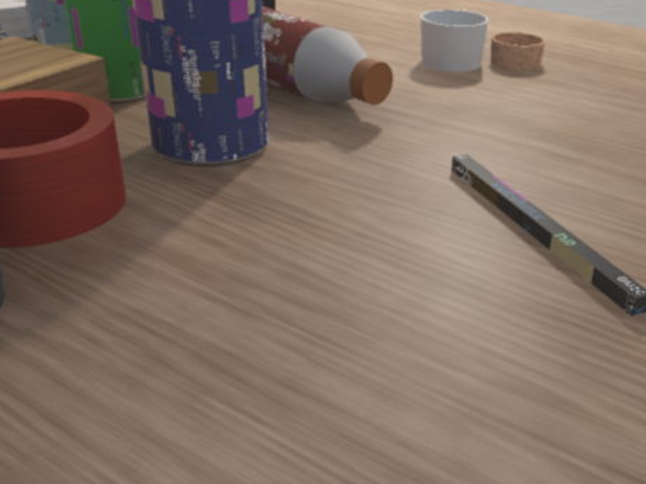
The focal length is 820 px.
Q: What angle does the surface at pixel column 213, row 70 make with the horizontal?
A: 90°
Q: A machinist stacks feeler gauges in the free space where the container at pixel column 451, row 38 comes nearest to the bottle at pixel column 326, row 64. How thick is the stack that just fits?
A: 93 mm
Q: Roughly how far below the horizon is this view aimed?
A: 29°
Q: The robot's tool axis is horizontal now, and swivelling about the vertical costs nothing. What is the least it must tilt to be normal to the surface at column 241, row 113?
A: 0°
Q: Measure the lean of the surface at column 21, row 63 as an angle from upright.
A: 90°
